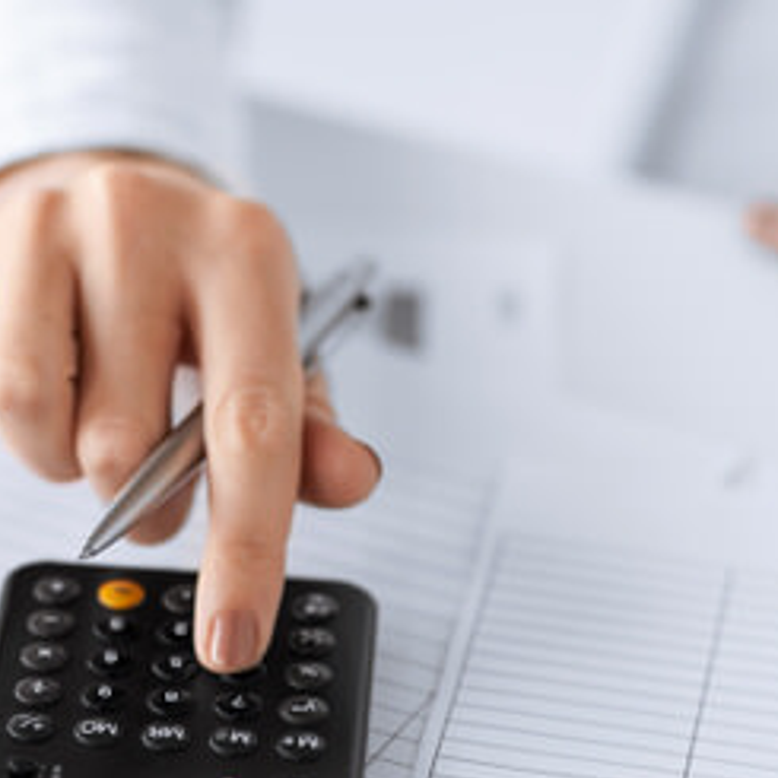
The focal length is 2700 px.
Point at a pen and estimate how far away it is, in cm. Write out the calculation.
Pixel: (192, 427)
Endpoints: (80, 554), (373, 268)
Apparent size = sqrt((373 - 80)^2 + (554 - 268)^2) = 409 px
Actual size ≈ 8.6 cm
Distance from the camera = focal length * actual size / apparent size = 2700 * 8.6 / 409 = 56.8 cm
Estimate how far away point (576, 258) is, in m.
0.683
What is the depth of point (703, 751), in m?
0.540
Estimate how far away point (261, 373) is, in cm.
56.5
